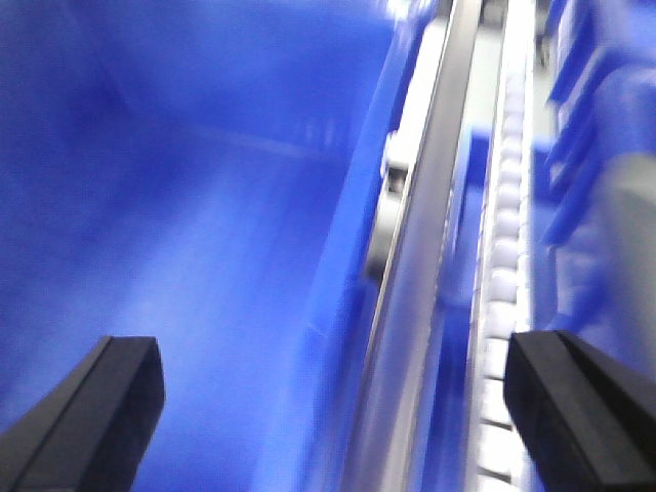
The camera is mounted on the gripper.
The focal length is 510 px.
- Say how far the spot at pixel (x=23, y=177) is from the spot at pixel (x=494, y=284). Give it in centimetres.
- Best guess: 42.8 centimetres.
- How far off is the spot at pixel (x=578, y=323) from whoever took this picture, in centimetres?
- The spot at pixel (x=578, y=323) sits about 31.7 centimetres away.
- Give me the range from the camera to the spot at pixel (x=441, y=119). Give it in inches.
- 21.1 inches or so.
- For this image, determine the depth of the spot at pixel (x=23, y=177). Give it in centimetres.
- I'd estimate 46.1 centimetres.
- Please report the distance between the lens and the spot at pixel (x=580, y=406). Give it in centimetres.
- Around 8.8 centimetres.
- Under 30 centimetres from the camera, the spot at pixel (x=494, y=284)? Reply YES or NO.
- NO.
